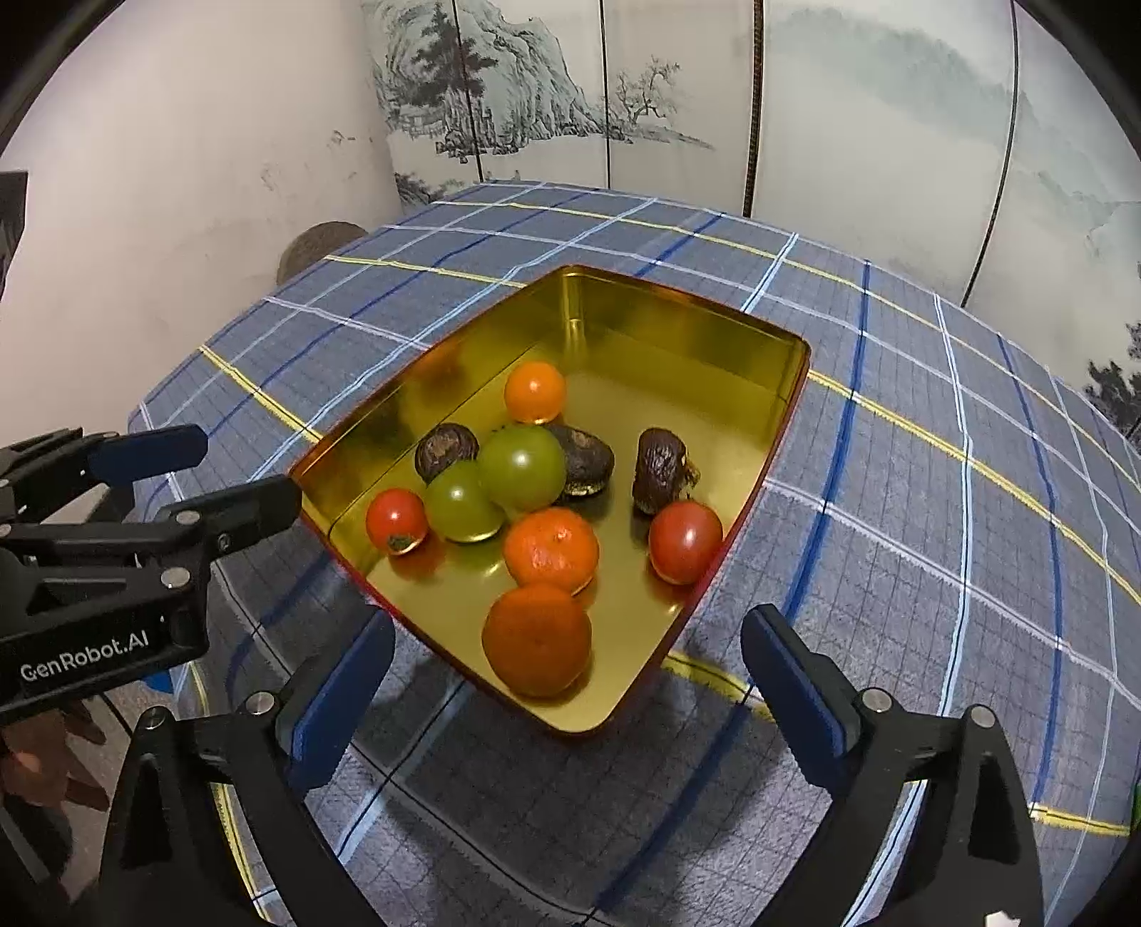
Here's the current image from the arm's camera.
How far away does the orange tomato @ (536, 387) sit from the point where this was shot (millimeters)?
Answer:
228mm
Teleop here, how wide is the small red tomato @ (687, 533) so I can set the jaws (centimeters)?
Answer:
2.9cm
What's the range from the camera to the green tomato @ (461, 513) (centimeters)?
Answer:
18.4cm
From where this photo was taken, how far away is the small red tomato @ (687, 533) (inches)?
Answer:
6.7in
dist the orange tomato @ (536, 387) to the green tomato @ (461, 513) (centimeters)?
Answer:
8.3cm
